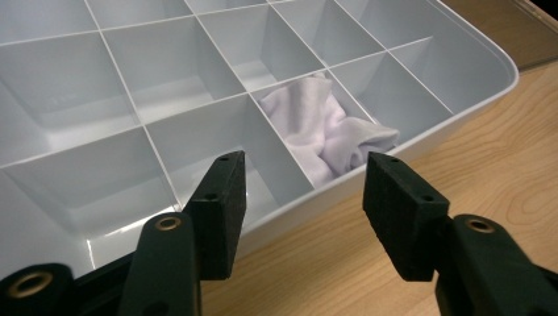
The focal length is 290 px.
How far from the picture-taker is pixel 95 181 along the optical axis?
0.20m

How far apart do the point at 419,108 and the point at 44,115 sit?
343mm

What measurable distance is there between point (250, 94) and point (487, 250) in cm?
18.8

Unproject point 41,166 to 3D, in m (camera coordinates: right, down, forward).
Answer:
(-0.140, 0.005, 0.167)

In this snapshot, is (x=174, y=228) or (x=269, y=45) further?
(x=269, y=45)

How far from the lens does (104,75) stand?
0.799ft

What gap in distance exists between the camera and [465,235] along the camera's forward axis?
0.07 meters

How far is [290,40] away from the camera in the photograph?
291 mm

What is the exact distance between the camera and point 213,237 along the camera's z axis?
0.08m

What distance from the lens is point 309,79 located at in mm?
252

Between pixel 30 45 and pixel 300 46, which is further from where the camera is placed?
pixel 300 46

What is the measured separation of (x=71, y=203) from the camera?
201 millimetres

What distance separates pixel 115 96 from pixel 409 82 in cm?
28.5

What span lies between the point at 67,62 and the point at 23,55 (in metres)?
0.03

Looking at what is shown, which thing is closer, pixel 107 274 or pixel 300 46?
pixel 107 274

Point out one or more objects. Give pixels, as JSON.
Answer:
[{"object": "white tray", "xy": [461, 112]}]

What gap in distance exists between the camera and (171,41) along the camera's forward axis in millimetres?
259

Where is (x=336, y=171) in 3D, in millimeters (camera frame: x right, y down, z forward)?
(51, 12, 258)
